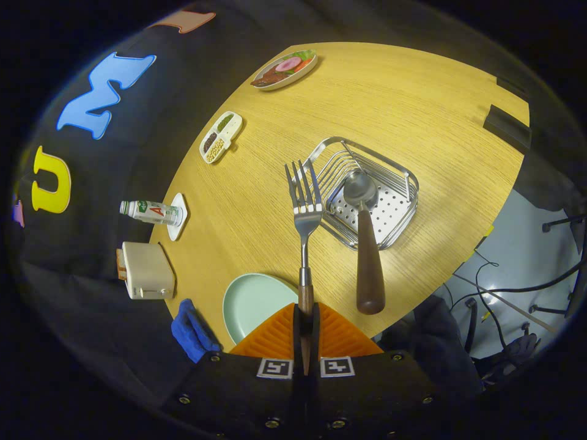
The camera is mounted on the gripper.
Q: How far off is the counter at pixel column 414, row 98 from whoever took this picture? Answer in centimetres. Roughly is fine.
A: Close to 22 centimetres.
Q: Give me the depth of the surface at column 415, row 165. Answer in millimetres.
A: Roughly 211 millimetres.
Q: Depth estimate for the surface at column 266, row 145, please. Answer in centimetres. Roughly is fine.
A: I'd estimate 38 centimetres.
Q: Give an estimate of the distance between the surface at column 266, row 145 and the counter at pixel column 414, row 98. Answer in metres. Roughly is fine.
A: Around 0.30 metres.
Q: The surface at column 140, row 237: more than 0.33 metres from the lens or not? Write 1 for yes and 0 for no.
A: 1
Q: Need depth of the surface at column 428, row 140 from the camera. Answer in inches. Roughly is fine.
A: Roughly 8 inches from the viewpoint.
